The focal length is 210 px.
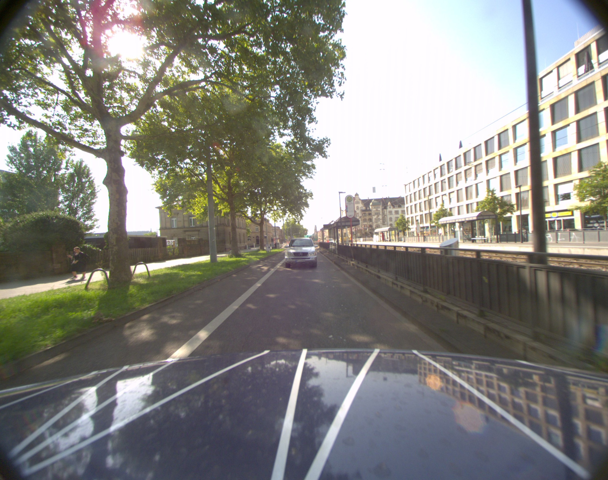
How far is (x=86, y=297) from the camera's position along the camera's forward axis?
6612 millimetres

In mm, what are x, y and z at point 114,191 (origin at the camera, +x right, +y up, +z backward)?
(-7004, 1878, -7849)

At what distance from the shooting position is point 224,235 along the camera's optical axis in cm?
4214

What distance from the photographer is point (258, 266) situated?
560 inches

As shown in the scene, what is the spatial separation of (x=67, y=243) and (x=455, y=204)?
62.6m

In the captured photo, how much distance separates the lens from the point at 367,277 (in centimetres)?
792

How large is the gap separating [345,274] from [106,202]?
9.93 meters

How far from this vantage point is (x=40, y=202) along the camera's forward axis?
22.4 meters

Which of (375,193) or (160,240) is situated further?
(160,240)

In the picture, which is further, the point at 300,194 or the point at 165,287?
the point at 300,194

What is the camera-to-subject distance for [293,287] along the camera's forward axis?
295 inches

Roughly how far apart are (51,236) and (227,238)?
97.2 feet

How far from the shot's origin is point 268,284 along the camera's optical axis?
8.40 metres

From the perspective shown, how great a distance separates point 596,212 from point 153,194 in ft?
150

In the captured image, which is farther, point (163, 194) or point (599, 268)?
point (163, 194)

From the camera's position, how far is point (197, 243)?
31.3 metres

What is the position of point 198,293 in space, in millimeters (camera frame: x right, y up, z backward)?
(-3603, -1725, -7188)

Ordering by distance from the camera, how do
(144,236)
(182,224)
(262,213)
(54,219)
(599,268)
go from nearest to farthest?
(599,268)
(54,219)
(144,236)
(262,213)
(182,224)

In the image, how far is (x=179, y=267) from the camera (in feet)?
51.2

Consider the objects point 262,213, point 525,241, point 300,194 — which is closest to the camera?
point 525,241

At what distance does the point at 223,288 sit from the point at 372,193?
43.7ft

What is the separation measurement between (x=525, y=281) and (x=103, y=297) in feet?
31.7

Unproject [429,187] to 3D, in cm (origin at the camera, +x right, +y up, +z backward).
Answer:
(3488, 1541, -5992)
